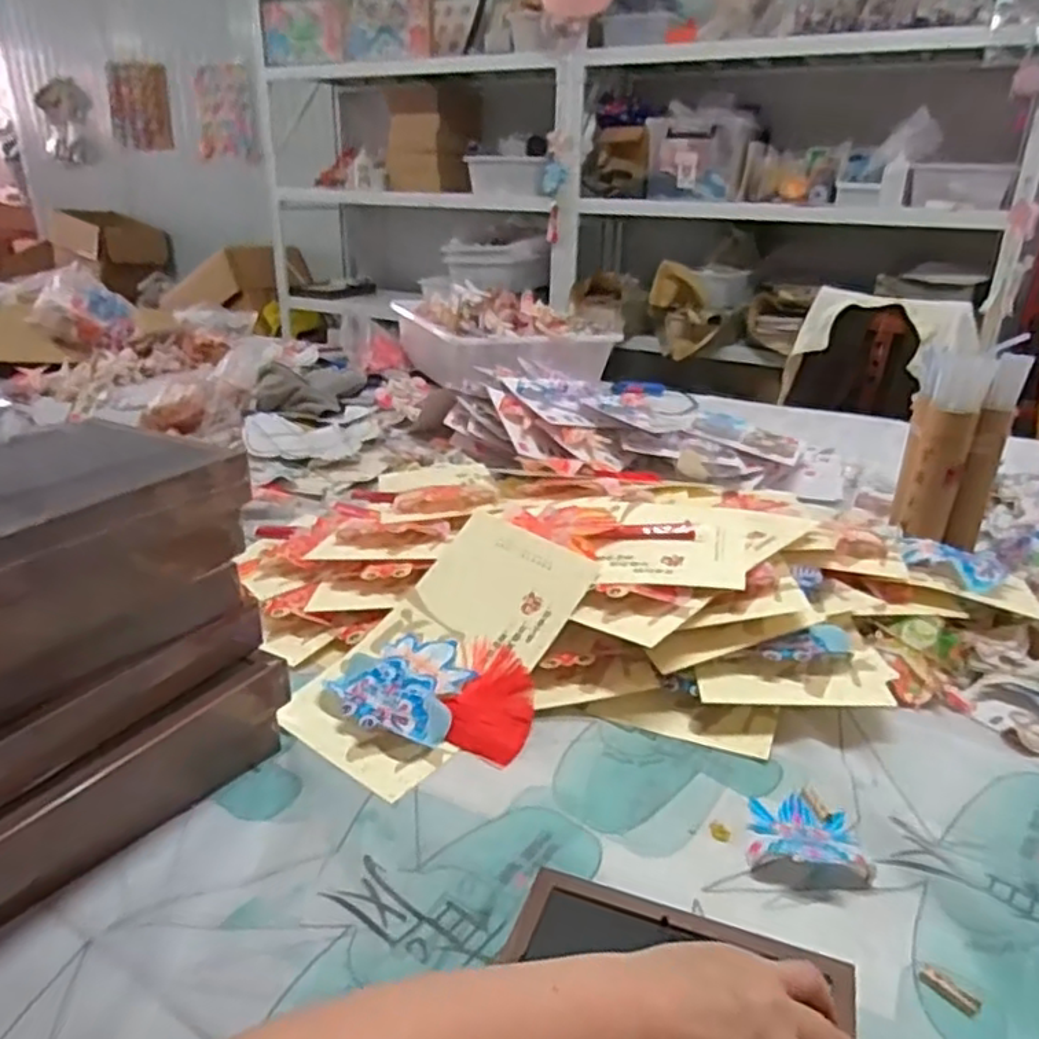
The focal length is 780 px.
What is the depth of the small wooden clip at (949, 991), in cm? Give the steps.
Endpoints: (919, 968), (979, 1013)
Physical size ≈ 4.7 cm
Size in the image = √((979 - 919)² + (1013 - 968)²) = 75 px
Distance = focal length × physical size / size in the image = 780 × 4.7 / 75 = 48.9 cm
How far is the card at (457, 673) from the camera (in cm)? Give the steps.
Endpoints: (581, 554), (356, 781)
Physical size ≈ 31.6 cm
Size in the image = √((581 - 356)² + (781 - 554)²) = 320 px
Distance = focal length × physical size / size in the image = 780 × 31.6 / 320 = 77.0 cm
